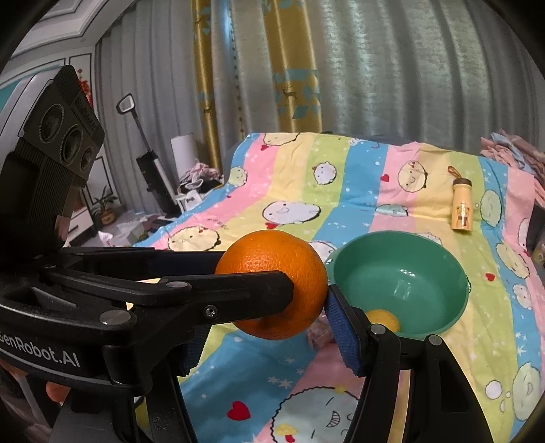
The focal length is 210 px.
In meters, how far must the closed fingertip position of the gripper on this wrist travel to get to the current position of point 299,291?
0.037

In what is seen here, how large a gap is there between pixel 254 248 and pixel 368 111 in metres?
1.048

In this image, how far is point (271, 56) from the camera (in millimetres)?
865

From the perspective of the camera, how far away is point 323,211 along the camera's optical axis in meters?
0.581

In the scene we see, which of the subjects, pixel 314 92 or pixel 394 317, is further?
pixel 314 92

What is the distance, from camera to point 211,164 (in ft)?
4.325

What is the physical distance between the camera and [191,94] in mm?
1145

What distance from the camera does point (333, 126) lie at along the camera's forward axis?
92.1cm

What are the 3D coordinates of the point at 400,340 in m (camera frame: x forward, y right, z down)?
(0.065, 0.053, 0.044)

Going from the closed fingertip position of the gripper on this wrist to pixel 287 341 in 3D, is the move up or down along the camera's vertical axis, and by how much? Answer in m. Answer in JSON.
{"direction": "down", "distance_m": 0.111}

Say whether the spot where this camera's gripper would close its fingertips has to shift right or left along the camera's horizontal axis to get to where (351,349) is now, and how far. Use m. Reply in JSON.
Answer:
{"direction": "right", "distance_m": 0.031}

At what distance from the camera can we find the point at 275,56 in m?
0.837

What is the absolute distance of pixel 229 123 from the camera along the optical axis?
1.088 metres

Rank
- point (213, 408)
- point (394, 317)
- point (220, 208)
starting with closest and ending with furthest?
point (213, 408) → point (394, 317) → point (220, 208)

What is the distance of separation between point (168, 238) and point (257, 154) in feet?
1.432

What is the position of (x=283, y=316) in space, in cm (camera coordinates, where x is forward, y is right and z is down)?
(9.6, 0.6, 4.0)

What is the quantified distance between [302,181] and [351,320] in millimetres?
636

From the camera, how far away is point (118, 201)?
6.579ft

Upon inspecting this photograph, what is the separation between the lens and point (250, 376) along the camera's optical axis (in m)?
0.214

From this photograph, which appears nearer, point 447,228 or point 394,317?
point 394,317

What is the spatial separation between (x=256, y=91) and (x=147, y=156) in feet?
2.826

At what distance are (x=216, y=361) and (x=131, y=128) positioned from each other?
1990 millimetres

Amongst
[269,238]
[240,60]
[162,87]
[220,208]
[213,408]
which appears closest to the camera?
[269,238]

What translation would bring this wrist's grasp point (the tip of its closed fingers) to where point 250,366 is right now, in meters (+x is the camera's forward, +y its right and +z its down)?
(0.098, -0.027, 0.132)

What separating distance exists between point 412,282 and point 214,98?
1262 mm

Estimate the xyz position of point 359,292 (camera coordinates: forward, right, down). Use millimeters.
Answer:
(311, 144, 97)

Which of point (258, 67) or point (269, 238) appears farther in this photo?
point (258, 67)
